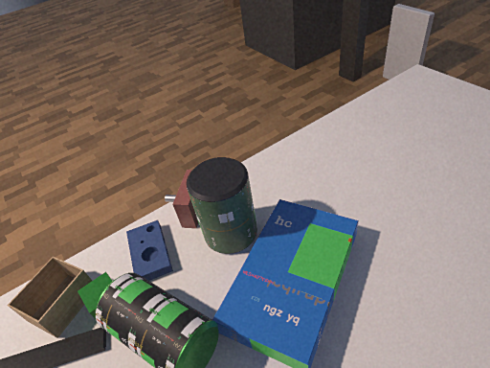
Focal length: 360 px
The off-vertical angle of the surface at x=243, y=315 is 90 degrees.
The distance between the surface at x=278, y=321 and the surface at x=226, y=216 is 12.7 centimeters.
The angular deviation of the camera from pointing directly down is 46 degrees.
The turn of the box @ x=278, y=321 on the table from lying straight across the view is 63 degrees.
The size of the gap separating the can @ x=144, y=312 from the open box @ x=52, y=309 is 5.6 centimeters.
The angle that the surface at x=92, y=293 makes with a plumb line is 90 degrees.
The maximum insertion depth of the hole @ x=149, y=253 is 1.0 centimeters.
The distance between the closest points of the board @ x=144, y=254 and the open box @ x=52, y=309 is 5.0 centimeters.
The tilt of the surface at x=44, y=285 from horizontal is 90 degrees.
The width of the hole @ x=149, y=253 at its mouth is 2.3 centimeters.
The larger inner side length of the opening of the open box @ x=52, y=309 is 6.7 centimeters.
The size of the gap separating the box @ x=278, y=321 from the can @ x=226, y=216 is 1.3 centimeters.
